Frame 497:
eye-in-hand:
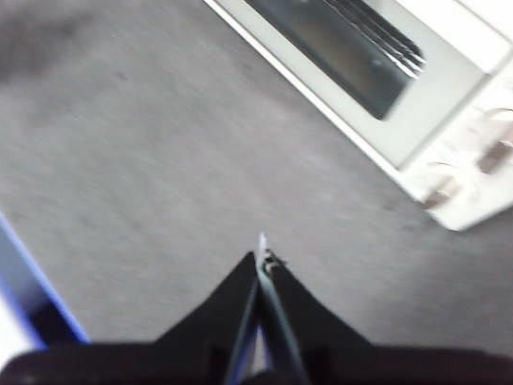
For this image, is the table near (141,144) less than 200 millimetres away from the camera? no
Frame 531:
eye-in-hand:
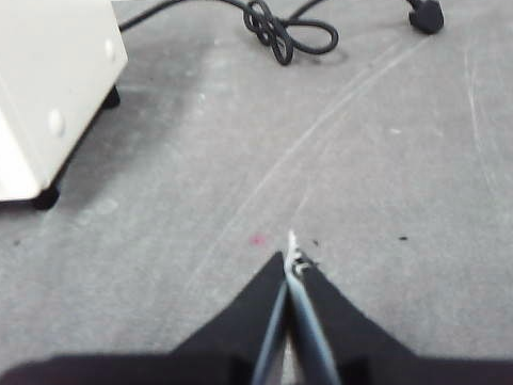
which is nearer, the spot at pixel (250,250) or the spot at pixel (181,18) the spot at pixel (250,250)
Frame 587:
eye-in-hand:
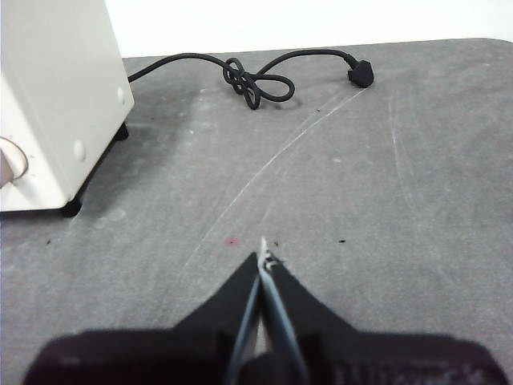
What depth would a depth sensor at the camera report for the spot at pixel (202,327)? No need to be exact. 79 millimetres
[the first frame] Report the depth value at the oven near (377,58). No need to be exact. 280 millimetres
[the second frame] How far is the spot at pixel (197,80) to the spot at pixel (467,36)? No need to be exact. 263 millimetres
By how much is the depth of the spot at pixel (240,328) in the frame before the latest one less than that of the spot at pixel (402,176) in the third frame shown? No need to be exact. 229 millimetres
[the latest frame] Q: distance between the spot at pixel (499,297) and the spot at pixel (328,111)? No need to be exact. 278 millimetres
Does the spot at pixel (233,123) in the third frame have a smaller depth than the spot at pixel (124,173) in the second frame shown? no
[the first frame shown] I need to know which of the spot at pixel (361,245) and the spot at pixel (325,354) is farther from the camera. the spot at pixel (361,245)
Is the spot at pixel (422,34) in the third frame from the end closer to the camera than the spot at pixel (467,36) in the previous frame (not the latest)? yes
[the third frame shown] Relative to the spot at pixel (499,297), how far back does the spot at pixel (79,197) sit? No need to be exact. 112 millimetres
